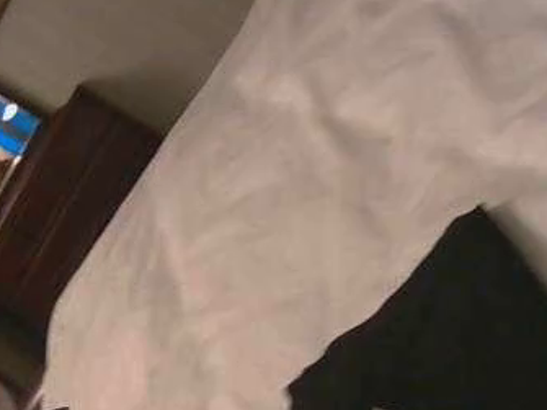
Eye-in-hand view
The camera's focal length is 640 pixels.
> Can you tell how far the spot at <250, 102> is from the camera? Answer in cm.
106 centimeters.
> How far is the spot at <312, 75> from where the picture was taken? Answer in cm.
79 centimeters.
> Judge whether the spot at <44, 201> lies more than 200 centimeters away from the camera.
Yes.
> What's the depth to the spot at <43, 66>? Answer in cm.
327 centimeters.
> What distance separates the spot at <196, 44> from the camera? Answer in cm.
347 centimeters.
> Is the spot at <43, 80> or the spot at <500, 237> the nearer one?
The spot at <500, 237>.
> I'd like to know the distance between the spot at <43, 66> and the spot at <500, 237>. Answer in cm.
325 centimeters.
